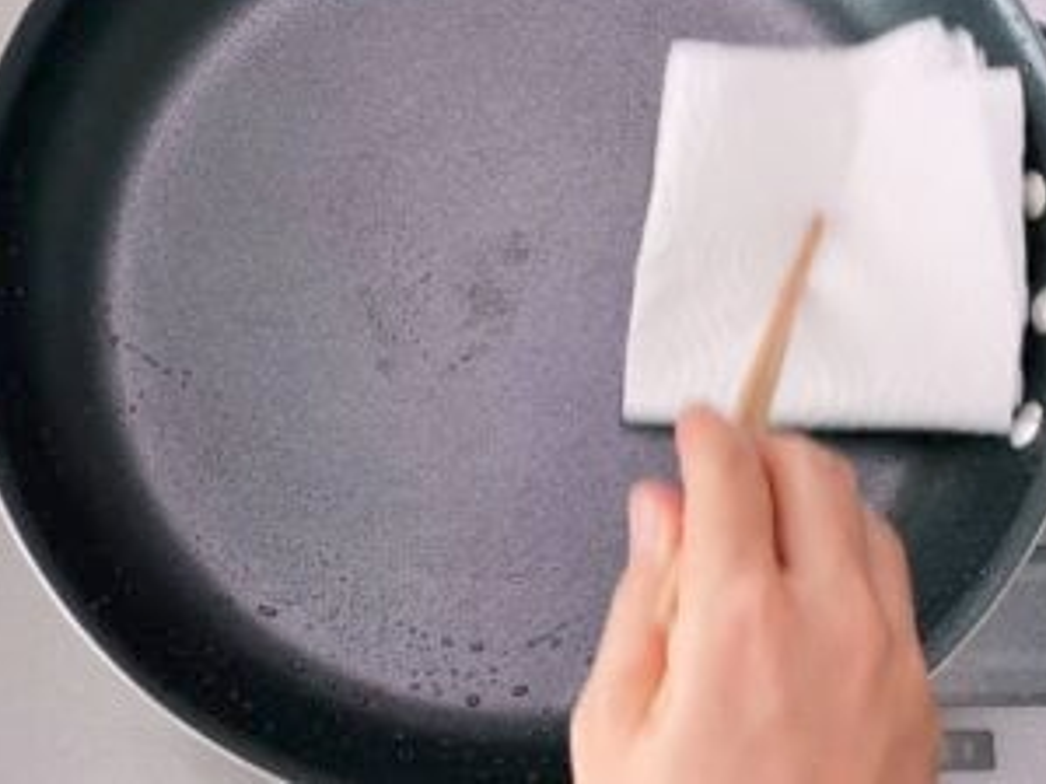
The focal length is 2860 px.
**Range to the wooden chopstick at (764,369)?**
~63.8 cm

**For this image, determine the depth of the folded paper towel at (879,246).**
~70.7 cm

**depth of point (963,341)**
~69.6 cm

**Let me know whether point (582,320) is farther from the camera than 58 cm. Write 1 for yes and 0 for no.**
1

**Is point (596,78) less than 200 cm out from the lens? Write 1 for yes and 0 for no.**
1

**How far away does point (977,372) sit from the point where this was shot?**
~69.6 cm

